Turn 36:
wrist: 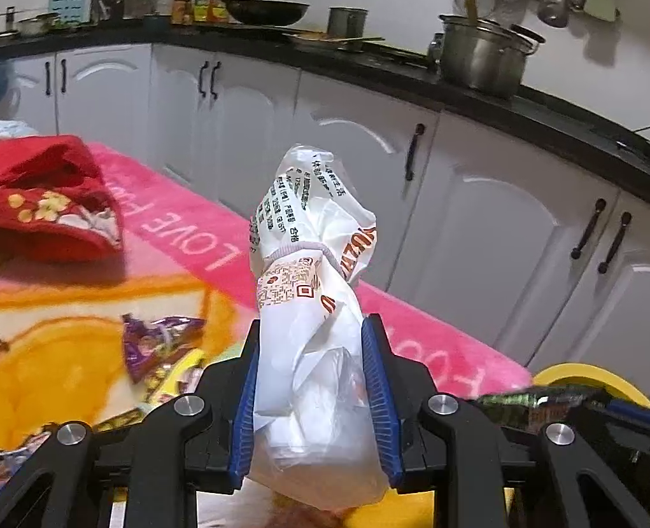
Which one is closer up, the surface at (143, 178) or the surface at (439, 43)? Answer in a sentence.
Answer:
Of the surface at (143, 178) and the surface at (439, 43), the shallower in depth is the surface at (143, 178).
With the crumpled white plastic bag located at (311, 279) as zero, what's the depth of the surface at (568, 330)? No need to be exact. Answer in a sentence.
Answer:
Along the optical axis, the surface at (568, 330) lies beyond the crumpled white plastic bag located at (311, 279) by 560 millimetres.
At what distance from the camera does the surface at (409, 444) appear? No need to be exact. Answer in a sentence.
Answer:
The surface at (409, 444) has a depth from the camera of 71 millimetres.
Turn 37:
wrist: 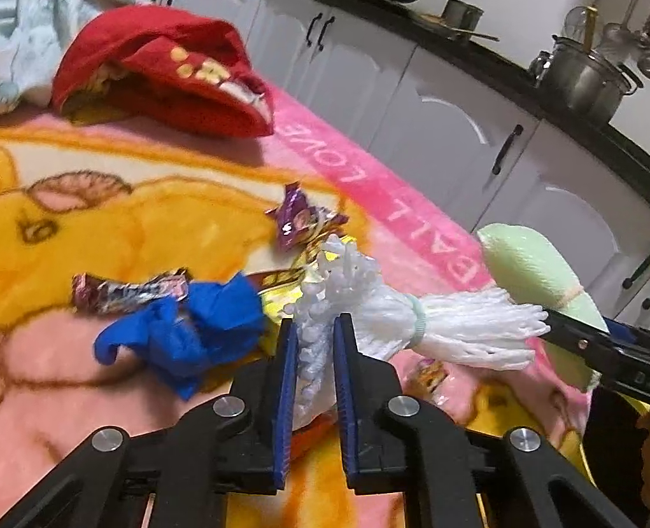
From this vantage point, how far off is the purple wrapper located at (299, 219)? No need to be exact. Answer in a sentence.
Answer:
The distance between the lens and the purple wrapper located at (299, 219) is 281 millimetres.
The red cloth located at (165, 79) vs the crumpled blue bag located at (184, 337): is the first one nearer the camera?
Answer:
no
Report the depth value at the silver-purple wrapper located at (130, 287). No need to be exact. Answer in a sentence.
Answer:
The silver-purple wrapper located at (130, 287) sits 190 millimetres from the camera.
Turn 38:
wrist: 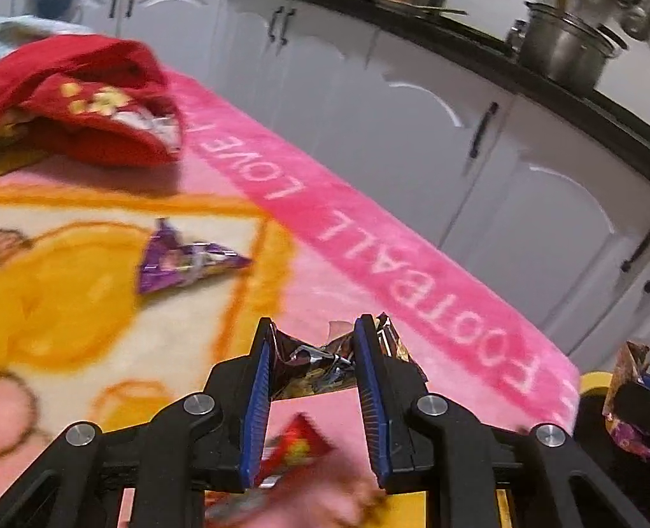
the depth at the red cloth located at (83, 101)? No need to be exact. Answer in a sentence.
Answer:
The red cloth located at (83, 101) appears at a camera distance of 255 millimetres.
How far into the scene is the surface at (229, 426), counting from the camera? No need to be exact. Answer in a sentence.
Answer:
In camera coordinates, the surface at (229, 426) has a depth of 76 millimetres.
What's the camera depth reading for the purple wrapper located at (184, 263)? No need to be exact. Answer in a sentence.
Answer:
From where the picture was taken, the purple wrapper located at (184, 263) is about 240 millimetres away.
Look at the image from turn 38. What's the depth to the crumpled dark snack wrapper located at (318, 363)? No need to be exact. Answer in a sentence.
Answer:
As far as I can tell, the crumpled dark snack wrapper located at (318, 363) is 114 millimetres from the camera.
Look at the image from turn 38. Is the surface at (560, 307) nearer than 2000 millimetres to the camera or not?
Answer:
yes
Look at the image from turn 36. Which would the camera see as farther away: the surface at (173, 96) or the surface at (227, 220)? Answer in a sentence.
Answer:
Of the surface at (173, 96) and the surface at (227, 220), the more distant from the viewpoint is the surface at (173, 96).
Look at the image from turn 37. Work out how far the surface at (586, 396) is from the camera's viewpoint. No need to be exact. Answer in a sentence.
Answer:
From the lens, the surface at (586, 396) is about 293 millimetres away.
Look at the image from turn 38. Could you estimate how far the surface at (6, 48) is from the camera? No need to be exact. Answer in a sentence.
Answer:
The surface at (6, 48) has a depth from the camera of 280 millimetres.
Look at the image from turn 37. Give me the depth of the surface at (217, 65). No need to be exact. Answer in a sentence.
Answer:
The distance from the camera to the surface at (217, 65) comes out to 313 millimetres.
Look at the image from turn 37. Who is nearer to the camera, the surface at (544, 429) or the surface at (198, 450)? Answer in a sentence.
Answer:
Comparing how far the surface at (544, 429) and the surface at (198, 450) are from the camera, the nearer is the surface at (198, 450).
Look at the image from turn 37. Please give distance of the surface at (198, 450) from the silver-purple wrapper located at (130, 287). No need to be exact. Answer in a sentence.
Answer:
The surface at (198, 450) and the silver-purple wrapper located at (130, 287) sit about 150 millimetres from each other.
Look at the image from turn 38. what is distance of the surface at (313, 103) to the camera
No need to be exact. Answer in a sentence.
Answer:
Relative to the camera, the surface at (313, 103) sits at a depth of 1073 millimetres.
